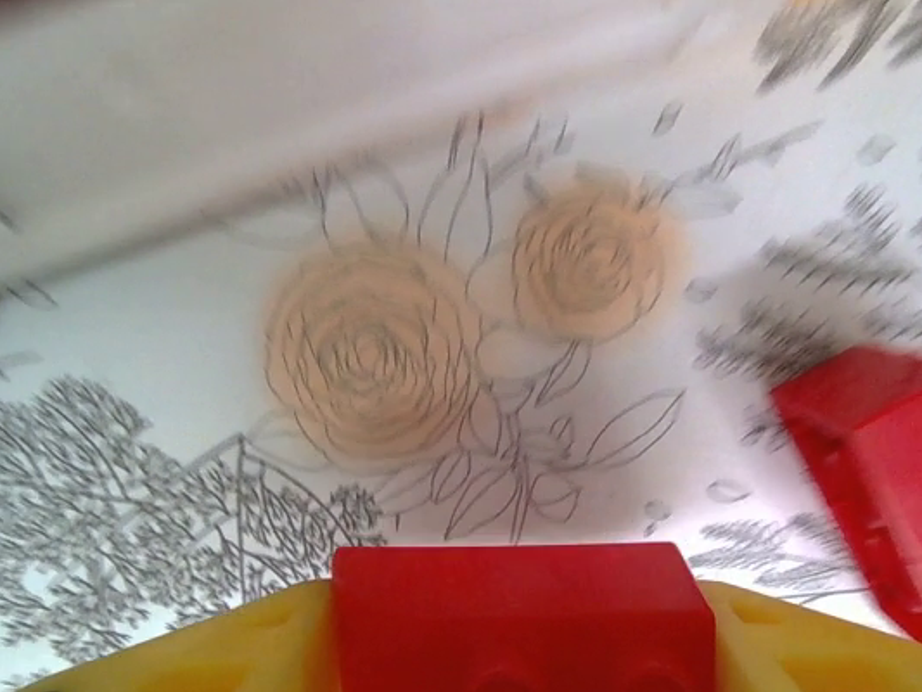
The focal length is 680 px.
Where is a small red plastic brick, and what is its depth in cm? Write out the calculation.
Location: (519, 665)
Edges: (341, 663), (713, 663)
Apparent size = 713 - 341 = 372 px
Actual size ~ 4.3 cm
Depth = focal length * actual size / apparent size = 680 * 4.3 / 372 = 7.9 cm
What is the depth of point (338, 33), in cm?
7.9
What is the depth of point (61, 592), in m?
0.13
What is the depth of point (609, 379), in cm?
12.1
